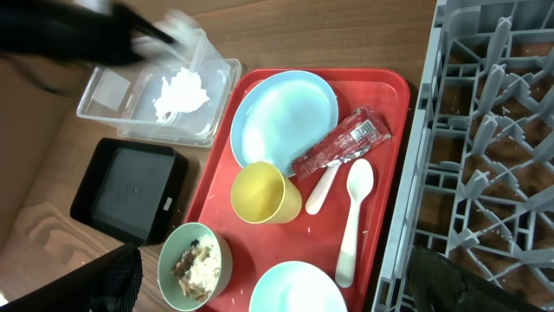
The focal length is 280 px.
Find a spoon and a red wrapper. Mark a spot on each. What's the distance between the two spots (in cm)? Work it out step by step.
Spoon: pixel (360, 174), depth ≈ 36.5 cm
Red wrapper: pixel (360, 133), depth ≈ 36.6 cm
Offset across the image ≈ 5.4 cm
Depth offset = 36.6 - 36.5 = 0.1 cm
Total distance = √(offset across the image² + depth offset²) = √(5.4² + 0.1²) = 5.4 cm
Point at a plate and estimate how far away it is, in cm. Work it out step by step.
Pixel: (286, 120)
Edges: (242, 166), (320, 77)
Apparent size = √((320 - 242)² + (166 - 77)²) = 118 px
Real size ≈ 18.6 cm
Depth = focal length × real size / apparent size = 280 × 18.6 / 118 = 44.1 cm
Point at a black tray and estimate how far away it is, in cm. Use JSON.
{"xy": [132, 183], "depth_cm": 58.5}
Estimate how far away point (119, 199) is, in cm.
58.8
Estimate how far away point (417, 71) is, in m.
0.386
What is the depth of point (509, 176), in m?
0.276
